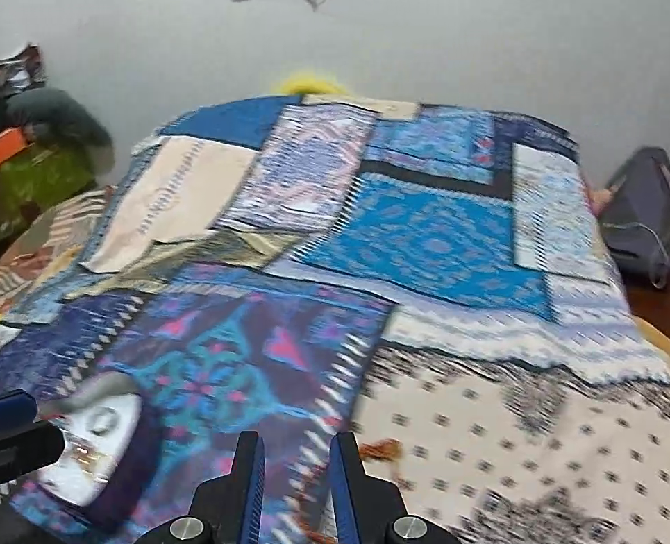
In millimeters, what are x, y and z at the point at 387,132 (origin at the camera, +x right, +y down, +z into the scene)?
(88, -228, 668)

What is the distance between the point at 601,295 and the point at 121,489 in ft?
1.54

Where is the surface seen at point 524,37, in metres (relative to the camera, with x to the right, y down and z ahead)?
(0.605, -0.759, 1.114)

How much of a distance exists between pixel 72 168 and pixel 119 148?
8.73 inches

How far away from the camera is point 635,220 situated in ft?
3.56

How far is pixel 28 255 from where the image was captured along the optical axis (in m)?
0.95

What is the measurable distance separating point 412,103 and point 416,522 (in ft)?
2.52

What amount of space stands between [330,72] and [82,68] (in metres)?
1.01

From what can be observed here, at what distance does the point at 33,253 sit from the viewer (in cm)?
95.7

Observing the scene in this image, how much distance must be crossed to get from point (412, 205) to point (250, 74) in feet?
3.52

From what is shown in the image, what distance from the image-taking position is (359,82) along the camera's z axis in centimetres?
134.1

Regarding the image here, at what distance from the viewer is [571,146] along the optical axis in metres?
0.62

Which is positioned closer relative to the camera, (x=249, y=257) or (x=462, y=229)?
(x=249, y=257)

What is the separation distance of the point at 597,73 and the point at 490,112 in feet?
2.73

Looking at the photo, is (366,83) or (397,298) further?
(366,83)

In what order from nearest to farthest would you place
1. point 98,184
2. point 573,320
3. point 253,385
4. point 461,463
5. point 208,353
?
point 461,463
point 253,385
point 208,353
point 573,320
point 98,184

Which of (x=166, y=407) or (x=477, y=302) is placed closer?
(x=166, y=407)

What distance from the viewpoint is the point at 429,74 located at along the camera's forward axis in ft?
4.18

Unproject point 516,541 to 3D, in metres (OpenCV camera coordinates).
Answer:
(0.096, 0.128, 0.169)

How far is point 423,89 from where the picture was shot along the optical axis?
131.0cm

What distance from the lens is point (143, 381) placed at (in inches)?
11.09

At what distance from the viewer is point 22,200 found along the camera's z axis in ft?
4.25

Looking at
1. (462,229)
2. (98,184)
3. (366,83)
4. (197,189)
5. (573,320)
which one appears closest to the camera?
(573,320)
